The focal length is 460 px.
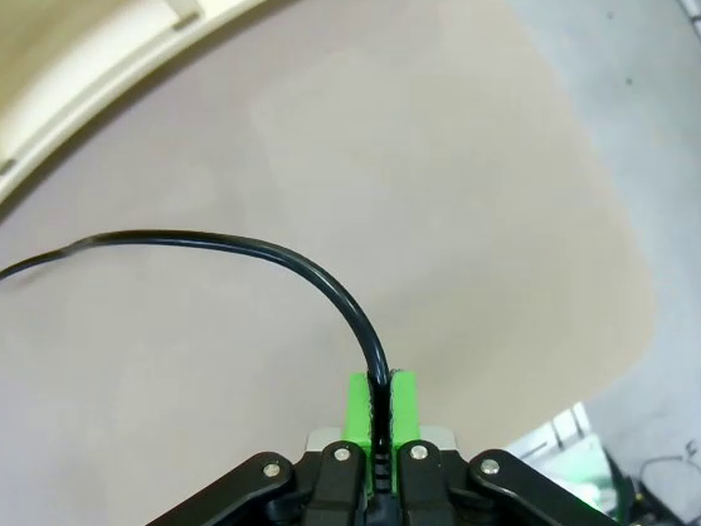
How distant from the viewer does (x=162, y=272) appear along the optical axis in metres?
0.361

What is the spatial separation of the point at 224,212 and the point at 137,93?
13.8cm

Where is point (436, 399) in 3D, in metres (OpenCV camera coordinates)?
(0.069, 0.111, 0.358)

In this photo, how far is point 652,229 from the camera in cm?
121.5

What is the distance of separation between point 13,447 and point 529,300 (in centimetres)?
54.5

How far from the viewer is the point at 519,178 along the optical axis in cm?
34.9

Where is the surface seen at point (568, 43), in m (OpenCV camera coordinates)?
(0.669, -0.692, 1.200)

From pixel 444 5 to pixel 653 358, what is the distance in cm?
136.0

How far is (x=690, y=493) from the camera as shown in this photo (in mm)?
1229

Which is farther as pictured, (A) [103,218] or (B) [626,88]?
(B) [626,88]

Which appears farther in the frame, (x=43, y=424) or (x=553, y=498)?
(x=43, y=424)

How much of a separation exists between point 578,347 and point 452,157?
193 millimetres

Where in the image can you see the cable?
(258, 249)

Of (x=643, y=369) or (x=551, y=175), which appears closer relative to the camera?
(x=551, y=175)

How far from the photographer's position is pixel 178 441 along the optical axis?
1.202 feet

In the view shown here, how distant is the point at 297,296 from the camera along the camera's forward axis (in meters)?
0.358

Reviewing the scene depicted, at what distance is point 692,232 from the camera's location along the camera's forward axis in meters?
1.209

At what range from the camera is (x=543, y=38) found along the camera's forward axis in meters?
1.203
